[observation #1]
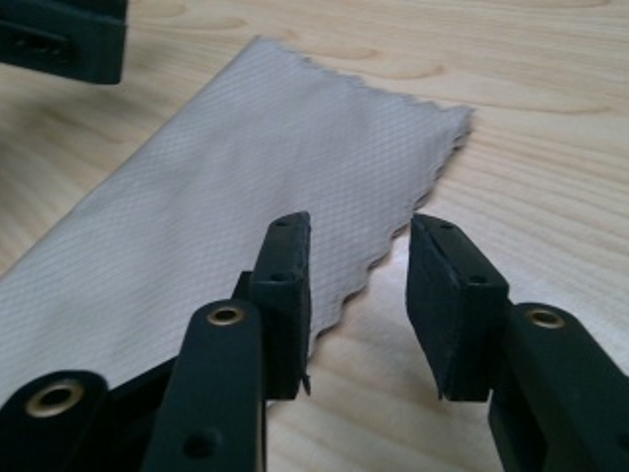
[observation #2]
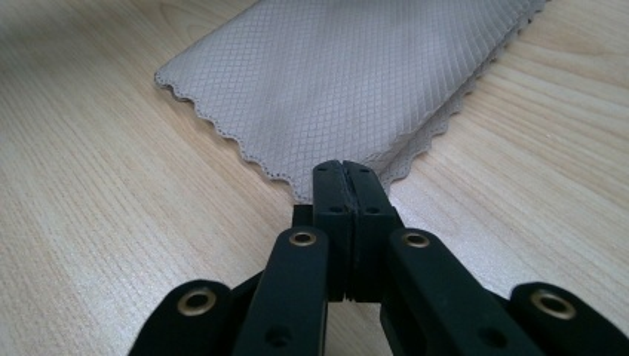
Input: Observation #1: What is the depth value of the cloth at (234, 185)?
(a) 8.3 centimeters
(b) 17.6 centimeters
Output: b
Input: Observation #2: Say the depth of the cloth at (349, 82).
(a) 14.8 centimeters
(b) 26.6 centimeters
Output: a
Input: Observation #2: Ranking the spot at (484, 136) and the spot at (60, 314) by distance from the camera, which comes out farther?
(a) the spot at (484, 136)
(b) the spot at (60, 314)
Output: a
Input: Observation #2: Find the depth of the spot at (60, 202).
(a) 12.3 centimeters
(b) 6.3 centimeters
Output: a
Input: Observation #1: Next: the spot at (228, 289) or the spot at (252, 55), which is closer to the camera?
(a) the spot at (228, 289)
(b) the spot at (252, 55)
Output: a
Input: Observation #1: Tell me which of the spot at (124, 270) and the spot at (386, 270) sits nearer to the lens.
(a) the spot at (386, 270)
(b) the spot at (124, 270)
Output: a
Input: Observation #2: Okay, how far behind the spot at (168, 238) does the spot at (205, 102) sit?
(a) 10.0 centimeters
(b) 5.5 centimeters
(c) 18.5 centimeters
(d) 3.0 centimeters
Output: d
